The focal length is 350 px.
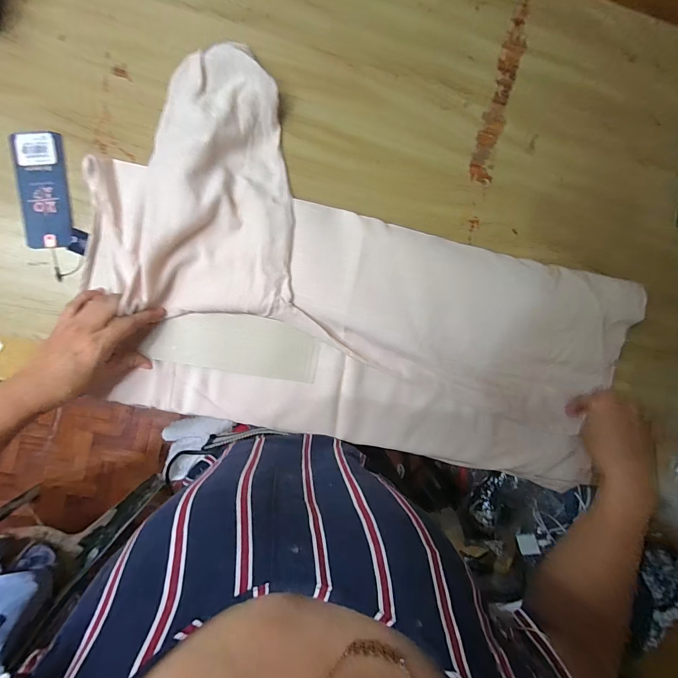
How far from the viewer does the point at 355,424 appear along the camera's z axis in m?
0.41

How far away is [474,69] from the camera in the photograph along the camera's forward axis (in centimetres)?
41.8

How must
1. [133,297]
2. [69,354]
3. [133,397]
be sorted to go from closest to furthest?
1. [69,354]
2. [133,297]
3. [133,397]

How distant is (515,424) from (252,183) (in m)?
0.42

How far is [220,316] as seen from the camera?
1.265ft

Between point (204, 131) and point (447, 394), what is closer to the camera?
point (204, 131)

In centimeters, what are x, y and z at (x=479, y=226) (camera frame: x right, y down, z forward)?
(17.2, -13.8, 42.5)

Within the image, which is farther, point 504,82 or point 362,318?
point 504,82

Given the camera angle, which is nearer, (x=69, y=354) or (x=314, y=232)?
(x=69, y=354)

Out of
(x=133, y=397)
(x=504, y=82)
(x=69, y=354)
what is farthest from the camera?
(x=504, y=82)

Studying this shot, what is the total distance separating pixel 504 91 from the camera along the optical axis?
16.63 inches

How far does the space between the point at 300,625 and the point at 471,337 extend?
312mm

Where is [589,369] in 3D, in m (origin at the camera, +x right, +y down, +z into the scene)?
(0.308, 0.038, 0.425)

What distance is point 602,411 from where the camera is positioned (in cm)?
35.8

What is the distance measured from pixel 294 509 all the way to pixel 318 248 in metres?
0.26

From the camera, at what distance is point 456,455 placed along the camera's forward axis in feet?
1.39

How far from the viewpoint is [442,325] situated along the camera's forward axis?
38.5cm

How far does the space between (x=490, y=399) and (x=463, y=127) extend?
0.33m

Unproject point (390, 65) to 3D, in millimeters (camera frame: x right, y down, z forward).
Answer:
(60, -319, 404)

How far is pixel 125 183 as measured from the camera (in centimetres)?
36.3

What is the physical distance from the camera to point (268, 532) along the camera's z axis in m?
0.21

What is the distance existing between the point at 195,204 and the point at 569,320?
1.424 feet

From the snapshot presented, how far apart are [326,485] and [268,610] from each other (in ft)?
0.37
